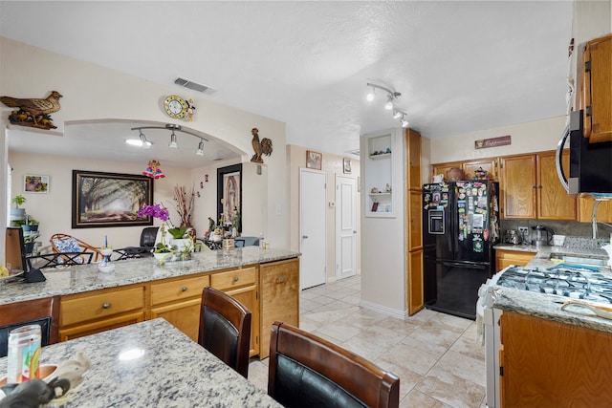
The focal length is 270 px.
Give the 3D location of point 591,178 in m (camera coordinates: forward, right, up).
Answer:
(1.08, 1.12, 0.10)

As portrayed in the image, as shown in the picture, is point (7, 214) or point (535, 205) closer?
point (7, 214)

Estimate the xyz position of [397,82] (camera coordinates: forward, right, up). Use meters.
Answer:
(2.30, 0.77, 1.02)

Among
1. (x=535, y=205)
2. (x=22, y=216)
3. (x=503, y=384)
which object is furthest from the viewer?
(x=22, y=216)

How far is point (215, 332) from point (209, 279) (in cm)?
99

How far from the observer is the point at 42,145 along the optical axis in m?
4.47

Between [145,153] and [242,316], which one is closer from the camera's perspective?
[242,316]

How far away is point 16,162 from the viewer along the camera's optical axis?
4.89 m

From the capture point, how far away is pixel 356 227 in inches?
221

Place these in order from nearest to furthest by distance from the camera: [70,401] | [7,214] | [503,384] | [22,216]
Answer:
[70,401] → [503,384] → [7,214] → [22,216]

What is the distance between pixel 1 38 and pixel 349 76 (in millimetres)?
2271

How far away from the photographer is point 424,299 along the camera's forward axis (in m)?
3.73

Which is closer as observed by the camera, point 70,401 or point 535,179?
point 70,401

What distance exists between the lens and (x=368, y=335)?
2926 mm

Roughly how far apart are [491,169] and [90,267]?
4.43 m

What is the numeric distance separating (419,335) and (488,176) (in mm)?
2202

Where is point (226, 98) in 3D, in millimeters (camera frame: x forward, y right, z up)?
(2584, -753, 991)

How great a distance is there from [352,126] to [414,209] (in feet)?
4.46

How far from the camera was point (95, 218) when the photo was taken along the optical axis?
5.64 m

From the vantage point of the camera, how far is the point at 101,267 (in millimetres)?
1819

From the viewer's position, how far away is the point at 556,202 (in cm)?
320

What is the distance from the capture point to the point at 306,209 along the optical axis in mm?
4613

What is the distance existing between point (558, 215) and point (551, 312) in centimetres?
279
